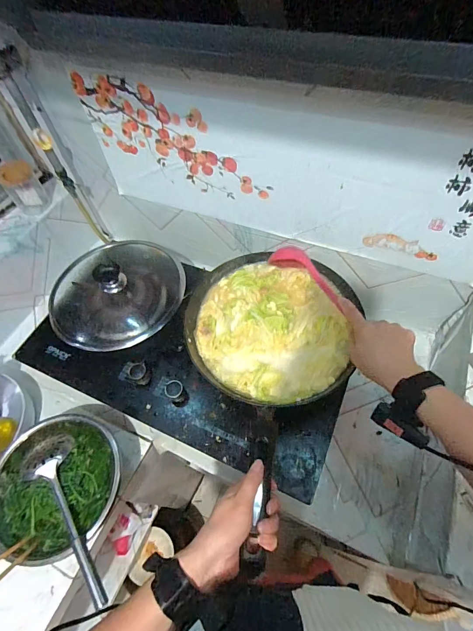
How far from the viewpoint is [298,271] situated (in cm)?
64.8

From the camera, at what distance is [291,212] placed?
683 mm

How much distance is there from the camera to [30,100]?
28.19 inches

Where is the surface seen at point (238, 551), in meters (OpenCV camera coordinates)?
(0.002, 0.256, 0.360)

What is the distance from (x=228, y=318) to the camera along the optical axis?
0.608 m

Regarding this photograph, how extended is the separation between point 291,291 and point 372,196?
21.7 centimetres

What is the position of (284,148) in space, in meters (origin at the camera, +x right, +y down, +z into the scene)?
(0.085, -0.295, 0.585)

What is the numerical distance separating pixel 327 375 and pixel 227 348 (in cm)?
17.1

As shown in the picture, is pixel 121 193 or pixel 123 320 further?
pixel 121 193

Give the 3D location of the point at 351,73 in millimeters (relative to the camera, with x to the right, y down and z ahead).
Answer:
(161, -339, 463)

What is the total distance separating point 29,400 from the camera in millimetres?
767

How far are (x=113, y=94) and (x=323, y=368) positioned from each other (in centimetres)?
63.3

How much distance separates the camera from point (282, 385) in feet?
1.766

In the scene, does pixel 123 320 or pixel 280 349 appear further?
pixel 123 320

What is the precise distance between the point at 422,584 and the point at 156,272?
0.818 meters

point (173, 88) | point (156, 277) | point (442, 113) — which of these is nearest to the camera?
point (442, 113)

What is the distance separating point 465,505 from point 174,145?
77.4 centimetres

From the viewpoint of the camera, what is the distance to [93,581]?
1.718 feet

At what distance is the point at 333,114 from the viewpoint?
507mm

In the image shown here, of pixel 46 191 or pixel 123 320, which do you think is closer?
pixel 123 320

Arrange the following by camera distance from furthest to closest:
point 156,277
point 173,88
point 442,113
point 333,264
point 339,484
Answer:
point 156,277
point 333,264
point 339,484
point 173,88
point 442,113

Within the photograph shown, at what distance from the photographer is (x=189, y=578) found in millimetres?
335

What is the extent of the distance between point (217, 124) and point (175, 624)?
698 mm
